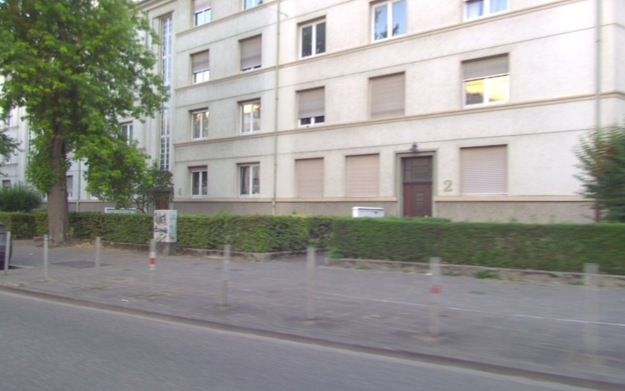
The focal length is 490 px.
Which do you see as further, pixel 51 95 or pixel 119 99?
pixel 119 99

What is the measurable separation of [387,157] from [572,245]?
986 centimetres

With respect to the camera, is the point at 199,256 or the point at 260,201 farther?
the point at 260,201

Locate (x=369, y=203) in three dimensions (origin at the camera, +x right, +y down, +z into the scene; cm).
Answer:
(224, 29, 1944)

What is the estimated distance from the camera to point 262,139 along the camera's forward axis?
22954mm

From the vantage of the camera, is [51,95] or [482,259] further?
[51,95]

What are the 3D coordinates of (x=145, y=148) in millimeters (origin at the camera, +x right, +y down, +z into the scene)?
(-9933, -2706, 28595)

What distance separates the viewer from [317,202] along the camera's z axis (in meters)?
20.8

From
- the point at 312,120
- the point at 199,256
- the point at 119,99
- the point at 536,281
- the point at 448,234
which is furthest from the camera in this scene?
the point at 312,120

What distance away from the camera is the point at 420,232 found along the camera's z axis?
36.0 ft

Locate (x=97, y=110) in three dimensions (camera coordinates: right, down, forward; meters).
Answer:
(-8.31, -3.18, 18.50)

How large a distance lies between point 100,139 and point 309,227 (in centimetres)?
869

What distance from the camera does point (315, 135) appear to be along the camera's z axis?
832 inches

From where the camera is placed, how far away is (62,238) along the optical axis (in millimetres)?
17815

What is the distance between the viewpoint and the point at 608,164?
11.5 meters

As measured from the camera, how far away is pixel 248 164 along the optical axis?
77.8 feet

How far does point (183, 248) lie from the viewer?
1502cm

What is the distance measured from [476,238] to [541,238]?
4.01ft

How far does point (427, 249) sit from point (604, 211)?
497 centimetres

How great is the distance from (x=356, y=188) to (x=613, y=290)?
12008 millimetres

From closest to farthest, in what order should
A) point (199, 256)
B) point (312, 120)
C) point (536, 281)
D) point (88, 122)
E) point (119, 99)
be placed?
point (536, 281), point (199, 256), point (88, 122), point (119, 99), point (312, 120)

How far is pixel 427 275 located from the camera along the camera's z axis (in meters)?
10.5

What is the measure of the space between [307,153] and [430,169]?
5500mm
